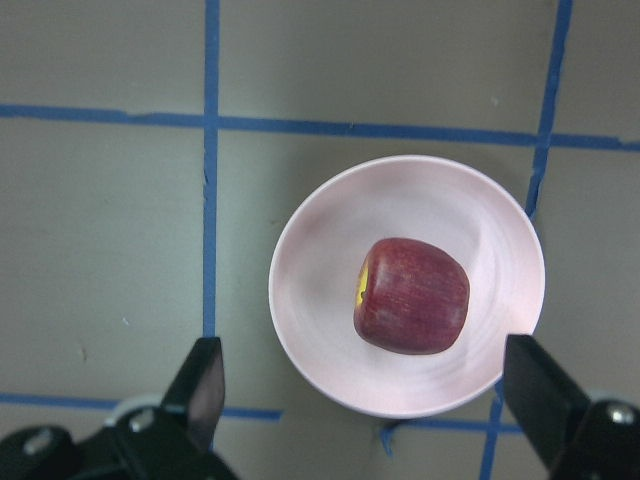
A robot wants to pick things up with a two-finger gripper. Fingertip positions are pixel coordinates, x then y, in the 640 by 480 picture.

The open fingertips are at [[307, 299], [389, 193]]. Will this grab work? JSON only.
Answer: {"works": false, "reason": "misses"}

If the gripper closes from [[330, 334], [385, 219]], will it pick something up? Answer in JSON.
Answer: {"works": false, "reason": "slips"}

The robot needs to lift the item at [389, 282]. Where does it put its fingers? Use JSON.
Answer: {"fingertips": [[347, 279], [473, 310]]}

